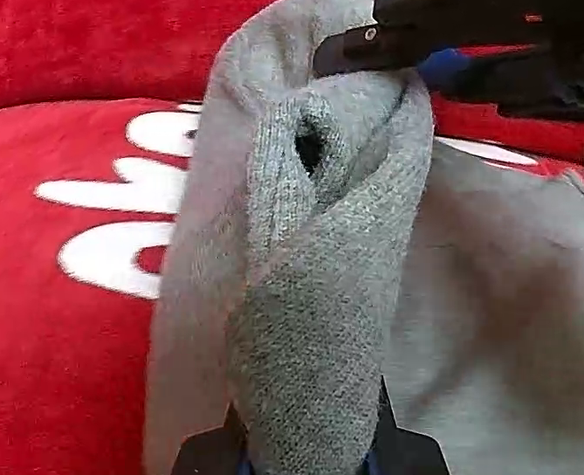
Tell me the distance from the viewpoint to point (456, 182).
34 centimeters
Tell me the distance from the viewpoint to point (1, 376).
20 centimeters
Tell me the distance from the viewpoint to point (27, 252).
26 centimeters
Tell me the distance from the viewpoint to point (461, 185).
34 centimeters
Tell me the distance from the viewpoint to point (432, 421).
19 centimeters
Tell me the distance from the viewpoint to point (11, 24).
34 centimeters
